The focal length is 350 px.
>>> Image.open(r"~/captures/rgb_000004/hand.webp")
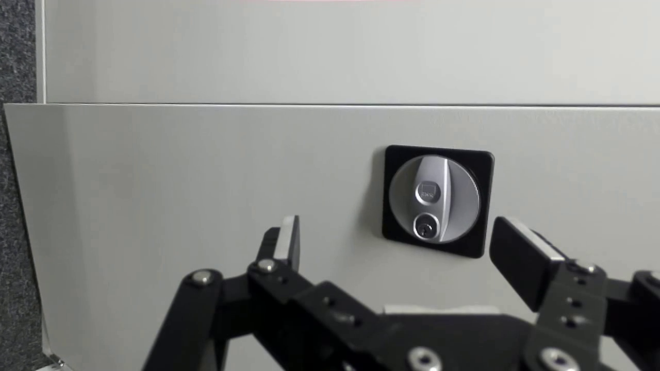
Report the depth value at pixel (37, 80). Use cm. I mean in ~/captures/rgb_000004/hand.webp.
84.7
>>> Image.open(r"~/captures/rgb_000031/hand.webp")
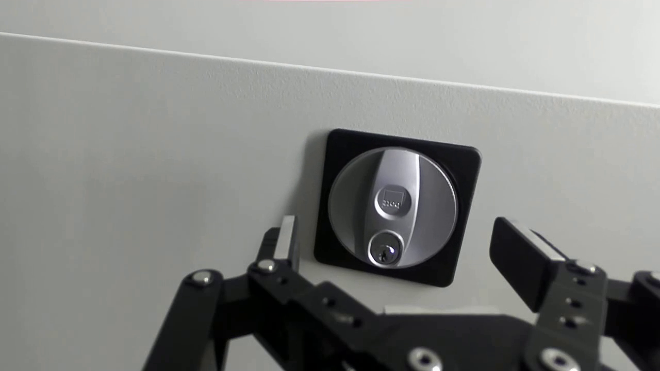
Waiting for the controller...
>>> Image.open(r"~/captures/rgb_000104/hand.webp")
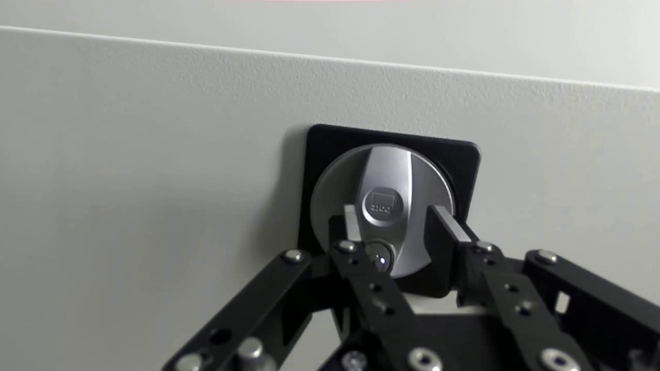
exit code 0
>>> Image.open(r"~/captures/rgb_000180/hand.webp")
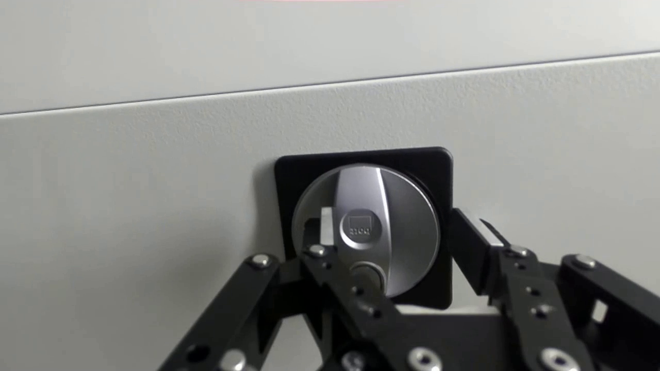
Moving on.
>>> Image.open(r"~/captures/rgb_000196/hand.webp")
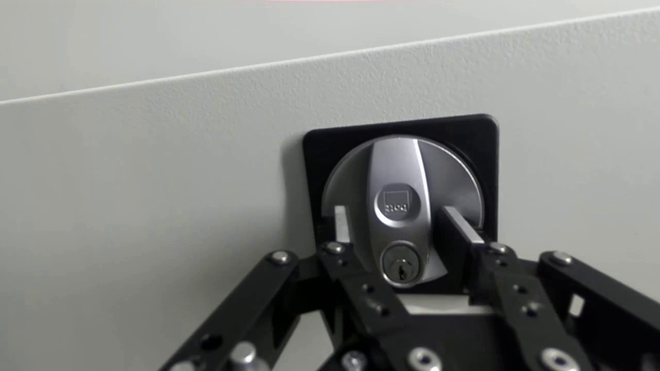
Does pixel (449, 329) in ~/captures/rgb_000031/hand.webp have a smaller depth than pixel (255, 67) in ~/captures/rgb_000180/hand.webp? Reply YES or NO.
YES
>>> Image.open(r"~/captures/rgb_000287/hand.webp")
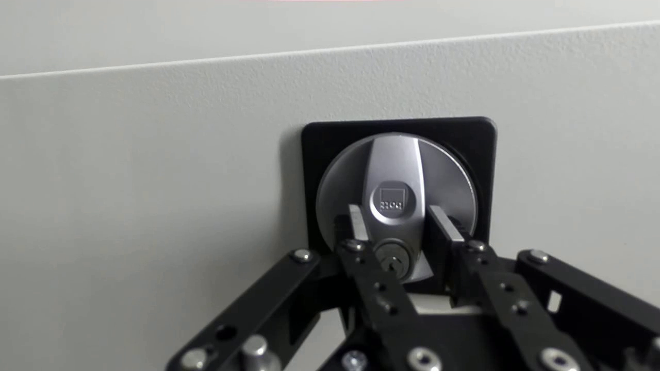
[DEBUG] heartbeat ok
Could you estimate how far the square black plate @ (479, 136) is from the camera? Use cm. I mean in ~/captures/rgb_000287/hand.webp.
18.0
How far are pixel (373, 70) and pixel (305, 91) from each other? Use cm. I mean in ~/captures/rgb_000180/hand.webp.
4.8
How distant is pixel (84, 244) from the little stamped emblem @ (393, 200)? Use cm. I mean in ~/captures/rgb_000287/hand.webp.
19.5
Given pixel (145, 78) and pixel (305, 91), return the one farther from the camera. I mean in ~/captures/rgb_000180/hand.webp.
pixel (145, 78)
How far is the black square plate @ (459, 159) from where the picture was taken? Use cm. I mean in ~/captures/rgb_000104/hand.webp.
18.0
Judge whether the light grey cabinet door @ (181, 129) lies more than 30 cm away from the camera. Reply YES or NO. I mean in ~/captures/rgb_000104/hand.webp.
NO
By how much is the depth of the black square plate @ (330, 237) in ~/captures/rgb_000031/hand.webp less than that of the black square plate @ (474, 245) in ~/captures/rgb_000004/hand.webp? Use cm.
6.0
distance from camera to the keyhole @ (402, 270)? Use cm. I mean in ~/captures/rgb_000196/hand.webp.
17.3
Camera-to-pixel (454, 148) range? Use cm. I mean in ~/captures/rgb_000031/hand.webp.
20.2
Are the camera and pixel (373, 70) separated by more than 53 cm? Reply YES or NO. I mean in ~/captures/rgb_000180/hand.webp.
NO
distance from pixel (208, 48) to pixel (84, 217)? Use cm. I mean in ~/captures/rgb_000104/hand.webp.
13.2
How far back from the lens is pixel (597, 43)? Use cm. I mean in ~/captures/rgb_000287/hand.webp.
17.5
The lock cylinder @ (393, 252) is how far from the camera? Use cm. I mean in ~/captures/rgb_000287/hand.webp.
16.6
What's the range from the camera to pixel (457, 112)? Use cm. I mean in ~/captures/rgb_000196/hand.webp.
18.2
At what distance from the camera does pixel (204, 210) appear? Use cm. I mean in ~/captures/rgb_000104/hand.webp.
20.5
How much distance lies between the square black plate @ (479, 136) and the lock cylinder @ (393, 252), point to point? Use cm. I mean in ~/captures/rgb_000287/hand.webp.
7.5
